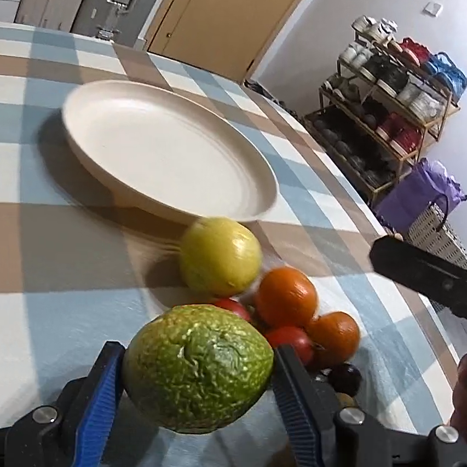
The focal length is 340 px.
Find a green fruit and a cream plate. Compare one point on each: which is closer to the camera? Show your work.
Green fruit: at (199, 364), depth ≈ 9.7 cm
Cream plate: at (174, 160), depth ≈ 28.7 cm
Depths: 9.7 < 28.7
Answer: green fruit
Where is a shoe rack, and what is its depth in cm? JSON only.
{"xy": [360, 177], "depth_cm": 152.9}
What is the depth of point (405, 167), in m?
1.45
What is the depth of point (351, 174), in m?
1.59
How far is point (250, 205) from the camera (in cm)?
28.9
